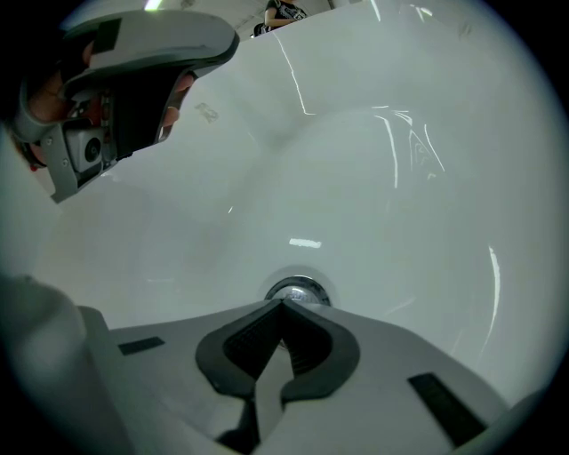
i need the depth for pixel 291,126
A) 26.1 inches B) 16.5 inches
B) 16.5 inches
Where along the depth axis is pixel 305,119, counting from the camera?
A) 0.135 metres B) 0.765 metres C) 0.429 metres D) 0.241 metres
C) 0.429 metres
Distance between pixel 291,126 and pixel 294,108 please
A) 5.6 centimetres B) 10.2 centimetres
B) 10.2 centimetres
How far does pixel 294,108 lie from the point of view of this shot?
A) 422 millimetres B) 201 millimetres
A) 422 millimetres
